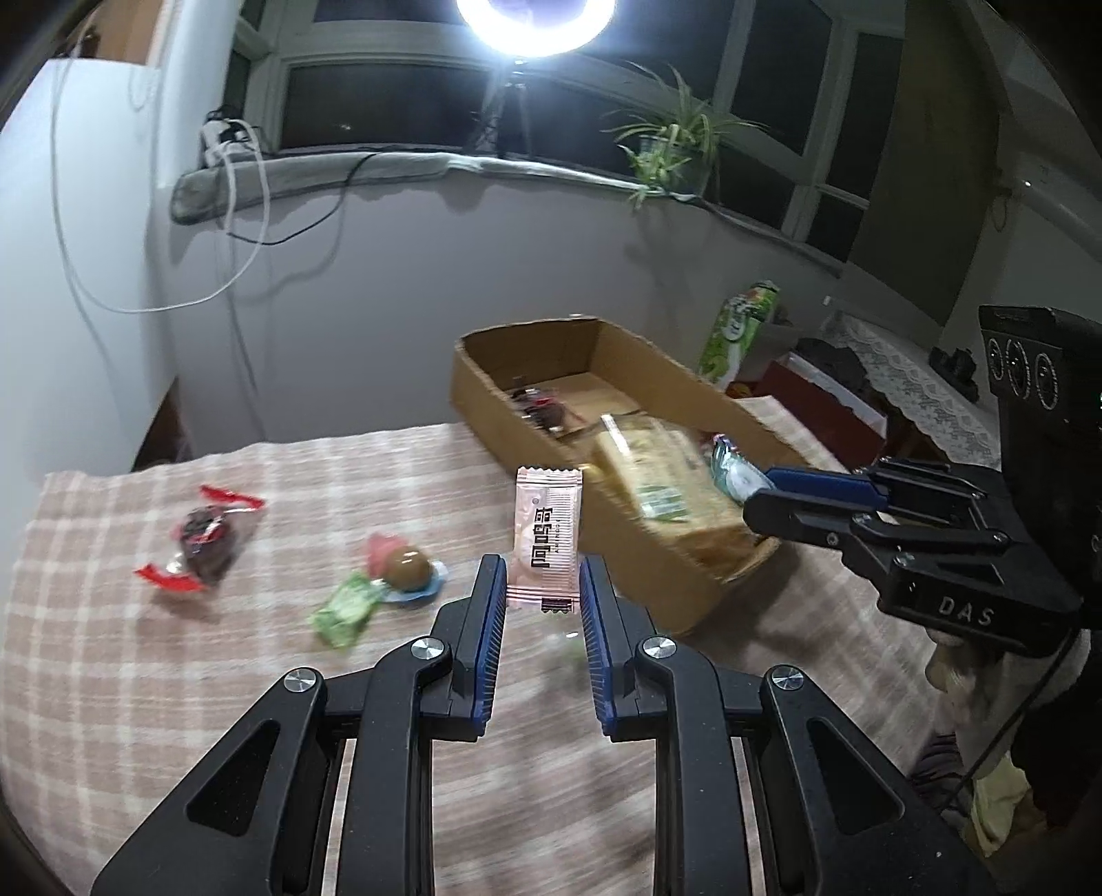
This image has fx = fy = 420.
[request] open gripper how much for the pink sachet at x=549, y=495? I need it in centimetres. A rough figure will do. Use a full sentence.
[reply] The width across the pink sachet at x=549, y=495 works out to 2 centimetres.
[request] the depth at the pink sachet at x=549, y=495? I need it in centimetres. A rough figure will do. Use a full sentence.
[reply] Measured from the camera, the pink sachet at x=549, y=495 is 13 centimetres away.
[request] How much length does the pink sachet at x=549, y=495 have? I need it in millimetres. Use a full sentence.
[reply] Judging from the image, the pink sachet at x=549, y=495 is about 44 millimetres long.
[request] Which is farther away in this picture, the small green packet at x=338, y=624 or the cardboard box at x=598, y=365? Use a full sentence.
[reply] Depth comparison of the small green packet at x=338, y=624 and the cardboard box at x=598, y=365: the farther is the cardboard box.
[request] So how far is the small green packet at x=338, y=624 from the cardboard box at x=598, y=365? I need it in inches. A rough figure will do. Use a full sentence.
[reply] The distance separating the small green packet at x=338, y=624 and the cardboard box at x=598, y=365 is roughly 13 inches.
